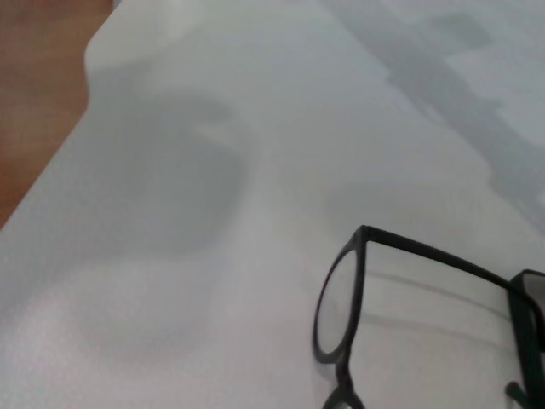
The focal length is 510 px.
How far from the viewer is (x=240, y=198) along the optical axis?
12.33 inches

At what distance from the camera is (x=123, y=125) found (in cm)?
31.2

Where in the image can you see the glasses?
[338,298]

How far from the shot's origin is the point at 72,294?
0.251 metres

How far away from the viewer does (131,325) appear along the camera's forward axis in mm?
252

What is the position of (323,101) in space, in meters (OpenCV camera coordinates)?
(0.033, -0.077, 0.382)

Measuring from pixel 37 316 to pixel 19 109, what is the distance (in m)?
1.047

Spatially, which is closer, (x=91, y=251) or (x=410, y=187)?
(x=91, y=251)

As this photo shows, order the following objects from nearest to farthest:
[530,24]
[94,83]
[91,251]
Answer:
[91,251]
[94,83]
[530,24]

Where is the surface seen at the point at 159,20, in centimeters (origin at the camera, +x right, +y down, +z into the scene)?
(-8.4, -13.2, 36.9)

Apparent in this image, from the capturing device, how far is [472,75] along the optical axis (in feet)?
1.500

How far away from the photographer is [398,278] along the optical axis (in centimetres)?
32.1

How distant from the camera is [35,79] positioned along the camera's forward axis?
1.193 meters

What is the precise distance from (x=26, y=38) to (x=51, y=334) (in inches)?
47.81

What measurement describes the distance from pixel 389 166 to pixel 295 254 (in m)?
0.110

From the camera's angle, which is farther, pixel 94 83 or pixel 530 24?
pixel 530 24

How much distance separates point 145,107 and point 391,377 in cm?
21.7

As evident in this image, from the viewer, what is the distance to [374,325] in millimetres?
298
